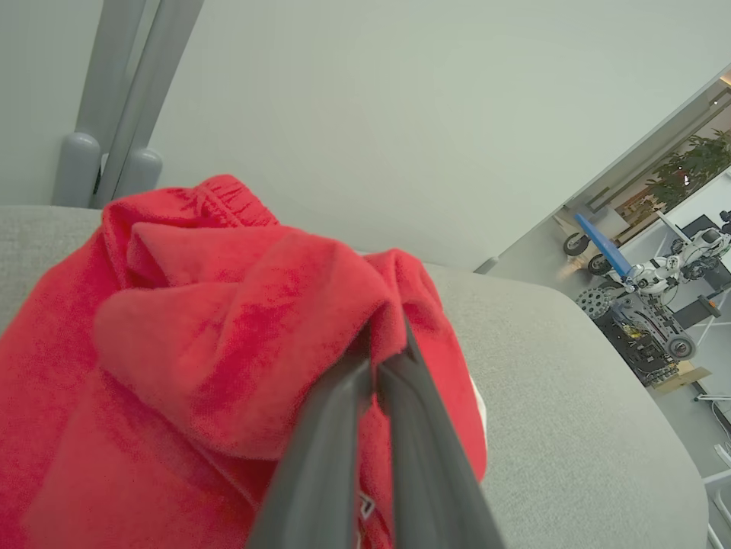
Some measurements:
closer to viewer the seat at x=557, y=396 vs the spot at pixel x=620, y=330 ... The seat at x=557, y=396.
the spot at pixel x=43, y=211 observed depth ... 20.8 cm.
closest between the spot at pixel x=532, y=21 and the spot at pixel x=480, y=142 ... The spot at pixel x=532, y=21.
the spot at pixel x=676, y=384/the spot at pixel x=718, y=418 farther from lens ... The spot at pixel x=718, y=418.
